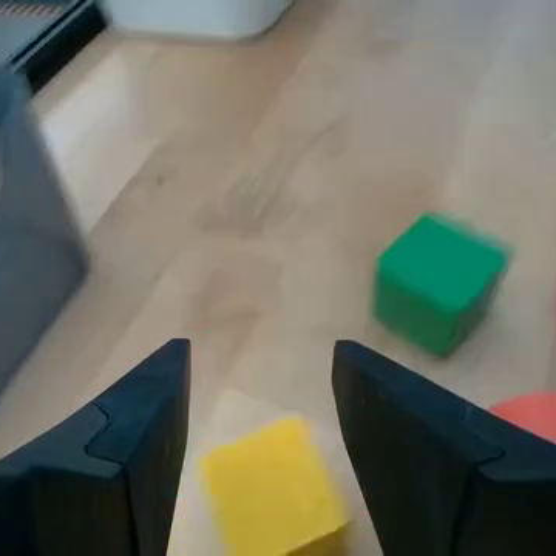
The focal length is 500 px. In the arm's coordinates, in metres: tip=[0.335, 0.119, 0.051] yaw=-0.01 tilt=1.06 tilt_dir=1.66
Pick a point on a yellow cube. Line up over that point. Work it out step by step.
Yellow cube: pixel (274, 482)
Where the gripper would land: (273, 424)
Offset right in the picture ~ -0.002 m
Offset up in the picture ~ -0.014 m
Picture right, in the arm's axes = (cos(yaw), sin(yaw)) = (cos(-0.01), sin(-0.01)) = (1.000, -0.010)
Picture up, in the arm's axes = (-sin(yaw), cos(yaw)) = (0.010, 1.000)
Move = offset right * picture right + offset up * picture up = -0.002 * (1.000, -0.010) + (-0.014) * (0.010, 1.000) = (-0.002, -0.014) m
Goal = tip + move = (0.335, 0.119) + (-0.002, -0.014) = (0.333, 0.105) m
Length of the move = sqrt((-0.002)**2 + (-0.014)**2) = 0.014 m
Lined up to begin with (within 0.02 m)? 0.014 < 0.02, so yes
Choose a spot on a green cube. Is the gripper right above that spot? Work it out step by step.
Green cube: pixel (439, 281)
Where the gripper would land: (273, 424)
Offset right in the picture ~ 0.052 m
Offset up in the picture ~ 0.041 m
Picture right, in the arm's axes = (cos(yaw), sin(yaw)) = (cos(-0.01), sin(-0.01)) = (1.000, -0.010)
Picture up, in the arm's axes = (-sin(yaw), cos(yaw)) = (0.010, 1.000)
Move = offset right * picture right + offset up * picture up = 0.052 * (1.000, -0.010) + 0.041 * (0.010, 1.000) = (0.052, 0.040) m
Goal = tip + move = (0.335, 0.119) + (0.052, 0.040) = (0.387, 0.159) m
Length of the move = sqrt(0.052**2 + 0.040**2) = 0.066 m
Lined up (within 0.02 m)? 0.066 >= 0.02, so no
